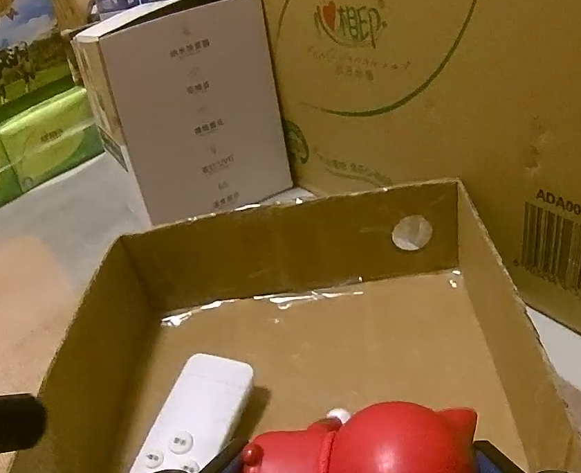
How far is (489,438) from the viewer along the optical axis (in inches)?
8.31

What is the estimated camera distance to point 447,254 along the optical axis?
31.3 centimetres

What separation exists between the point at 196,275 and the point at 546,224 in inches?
8.31

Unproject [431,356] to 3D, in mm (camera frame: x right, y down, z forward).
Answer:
(75, 63, 263)

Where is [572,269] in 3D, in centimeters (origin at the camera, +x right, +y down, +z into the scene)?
(14.7, 1.3, 24.3)

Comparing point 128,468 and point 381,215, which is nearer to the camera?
point 128,468

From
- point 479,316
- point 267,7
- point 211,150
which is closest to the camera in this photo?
point 479,316

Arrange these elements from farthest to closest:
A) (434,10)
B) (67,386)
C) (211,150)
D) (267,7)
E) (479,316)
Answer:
(211,150), (267,7), (479,316), (434,10), (67,386)

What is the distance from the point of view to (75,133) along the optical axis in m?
0.643

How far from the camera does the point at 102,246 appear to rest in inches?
17.71

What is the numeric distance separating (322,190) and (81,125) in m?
0.388

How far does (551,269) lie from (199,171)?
0.907 ft

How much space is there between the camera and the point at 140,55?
1.162ft

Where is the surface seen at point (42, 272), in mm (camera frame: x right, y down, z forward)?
(-228, 24, 436)

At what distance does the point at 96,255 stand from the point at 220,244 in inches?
7.01

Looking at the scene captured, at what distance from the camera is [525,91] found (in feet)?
0.738

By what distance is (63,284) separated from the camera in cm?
40.9

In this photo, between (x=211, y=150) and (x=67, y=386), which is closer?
(x=67, y=386)

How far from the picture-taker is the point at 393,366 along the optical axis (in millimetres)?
263

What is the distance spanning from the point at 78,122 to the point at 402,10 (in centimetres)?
50.5

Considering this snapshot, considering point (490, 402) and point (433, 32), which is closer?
point (490, 402)

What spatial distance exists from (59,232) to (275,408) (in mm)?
347

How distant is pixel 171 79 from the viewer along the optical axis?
0.375 metres
